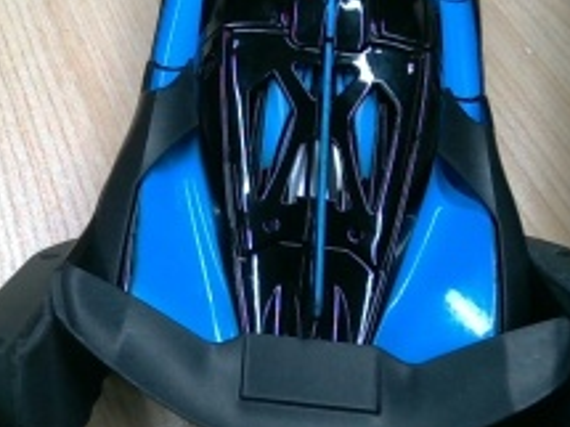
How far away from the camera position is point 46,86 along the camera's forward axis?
0.426ft

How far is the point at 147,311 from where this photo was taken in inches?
2.74

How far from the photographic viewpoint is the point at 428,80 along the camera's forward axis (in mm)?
86

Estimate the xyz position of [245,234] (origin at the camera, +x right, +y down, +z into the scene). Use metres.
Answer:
(-0.005, 0.003, 0.079)

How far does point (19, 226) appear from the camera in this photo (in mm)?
113

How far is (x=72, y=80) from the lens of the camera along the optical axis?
5.17 inches

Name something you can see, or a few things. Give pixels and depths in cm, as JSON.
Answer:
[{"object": "car", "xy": [324, 112], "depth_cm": 8.3}]

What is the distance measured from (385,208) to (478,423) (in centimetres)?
3.0

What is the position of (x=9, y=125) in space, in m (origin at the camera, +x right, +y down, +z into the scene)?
(-0.061, -0.019, 0.124)

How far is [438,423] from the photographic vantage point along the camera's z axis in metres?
0.065

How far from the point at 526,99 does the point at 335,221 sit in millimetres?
83

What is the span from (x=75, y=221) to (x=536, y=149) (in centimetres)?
10.1

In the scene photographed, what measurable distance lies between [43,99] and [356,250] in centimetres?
8.7

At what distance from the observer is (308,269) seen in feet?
0.253

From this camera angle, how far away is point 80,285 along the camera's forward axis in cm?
7.2
